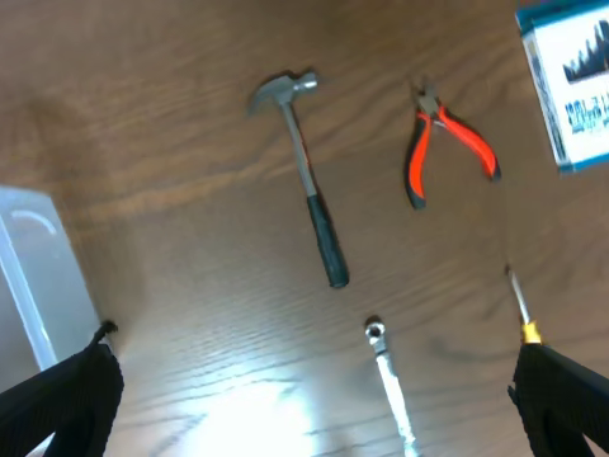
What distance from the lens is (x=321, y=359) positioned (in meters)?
0.365

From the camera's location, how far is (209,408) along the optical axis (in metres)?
0.364

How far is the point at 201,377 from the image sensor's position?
0.363 meters

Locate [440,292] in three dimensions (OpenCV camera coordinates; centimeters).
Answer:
(12.2, 5.7, 36.5)

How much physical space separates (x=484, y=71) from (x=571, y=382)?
0.344 metres

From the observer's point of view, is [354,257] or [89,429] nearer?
[89,429]

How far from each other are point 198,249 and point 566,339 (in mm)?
342

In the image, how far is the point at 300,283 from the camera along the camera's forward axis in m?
0.361

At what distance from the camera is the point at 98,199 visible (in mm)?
353

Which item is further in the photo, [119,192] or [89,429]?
[119,192]

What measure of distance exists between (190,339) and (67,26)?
0.935 ft

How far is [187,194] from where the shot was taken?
355 millimetres

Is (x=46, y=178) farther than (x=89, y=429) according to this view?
Yes

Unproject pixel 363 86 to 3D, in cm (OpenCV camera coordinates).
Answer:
(5.1, -12.2, 35.5)

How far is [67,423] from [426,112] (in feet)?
1.103

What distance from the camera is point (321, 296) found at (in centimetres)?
36.2

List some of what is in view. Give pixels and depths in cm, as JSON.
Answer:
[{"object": "blue-and-white box", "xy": [582, 83], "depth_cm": 33.8}]

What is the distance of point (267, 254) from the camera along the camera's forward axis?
0.359 metres
